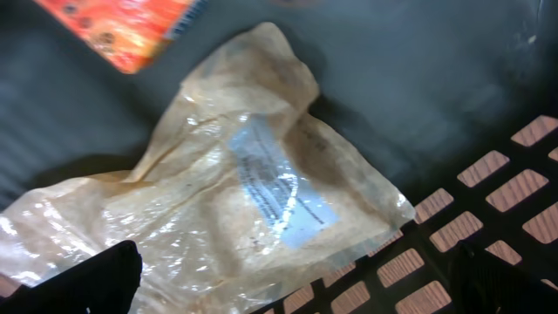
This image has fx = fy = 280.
Q1. Depth of the spot at (x=538, y=157) from the viewer? Use m.
A1. 0.143 m.

Q2. Depth of the spot at (x=30, y=140) from the viewer? Use m.
A2. 0.171 m.

Q3. Depth of the spot at (x=276, y=50) from the viewer? Use m.
A3. 0.160 m.

Q4. Depth of the spot at (x=283, y=135) from the viewer? Use m.
A4. 0.154 m.

Q5. Depth of the spot at (x=540, y=27) from the viewer? Use m.
A5. 0.156 m.

Q6. Depth of the spot at (x=496, y=295) from the viewer? Use m.
A6. 0.067 m.

